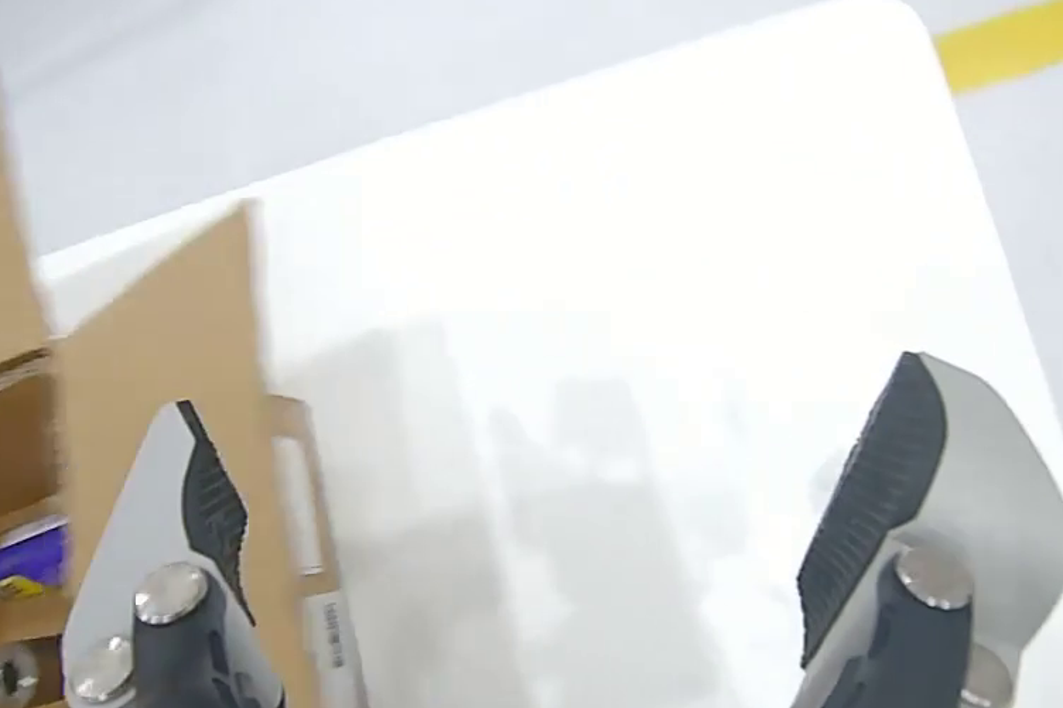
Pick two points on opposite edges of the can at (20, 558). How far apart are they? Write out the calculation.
Physical size ≈ 4.2 cm
Endpoints: (20, 526), (20, 597)
Apparent size = 597 - 526 = 71 px
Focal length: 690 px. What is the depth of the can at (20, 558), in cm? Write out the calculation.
Distance = focal length * physical size / apparent size = 690 * 4.2 / 71 = 40.8 cm
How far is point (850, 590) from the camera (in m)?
0.081
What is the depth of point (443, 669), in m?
0.352
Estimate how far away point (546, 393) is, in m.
0.366
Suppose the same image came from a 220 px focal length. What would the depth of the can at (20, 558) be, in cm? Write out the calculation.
Distance = focal length * physical size / apparent size = 220 * 4.2 / 71 = 13.0 cm
